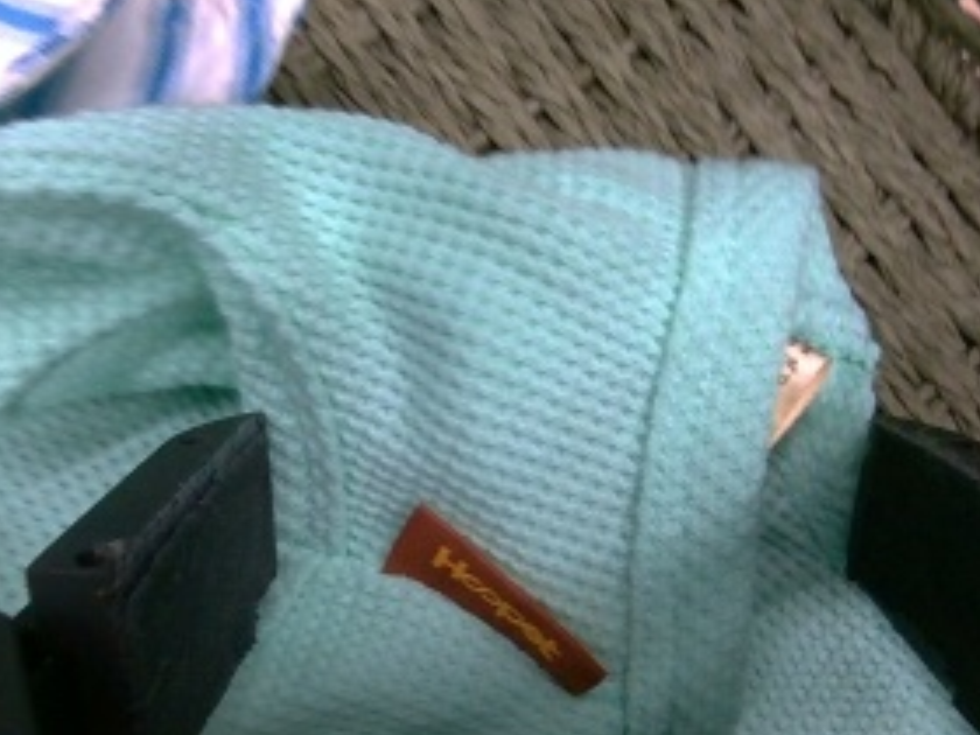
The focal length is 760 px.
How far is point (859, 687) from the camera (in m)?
0.090
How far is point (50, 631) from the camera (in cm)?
6.3
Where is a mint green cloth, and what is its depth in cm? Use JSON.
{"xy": [498, 327], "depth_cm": 9.5}
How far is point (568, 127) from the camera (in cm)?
11.9
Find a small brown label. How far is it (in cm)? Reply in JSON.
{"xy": [439, 558], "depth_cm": 10.1}
